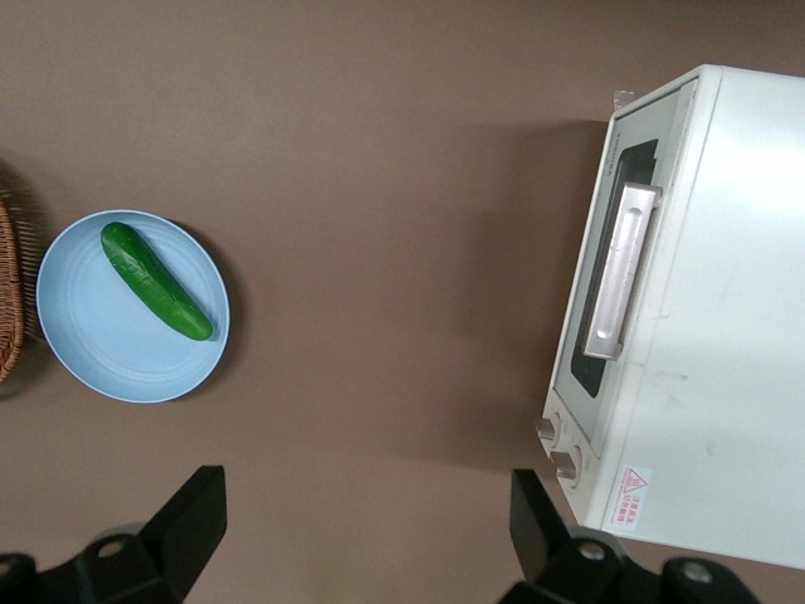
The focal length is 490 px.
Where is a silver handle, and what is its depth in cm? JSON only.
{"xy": [638, 200], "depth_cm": 35.6}
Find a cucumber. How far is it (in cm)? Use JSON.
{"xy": [127, 251], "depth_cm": 53.0}
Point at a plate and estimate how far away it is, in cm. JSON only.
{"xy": [105, 334], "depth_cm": 58.6}
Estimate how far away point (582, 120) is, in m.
0.530
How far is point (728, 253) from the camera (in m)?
0.343
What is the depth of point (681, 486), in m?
0.370
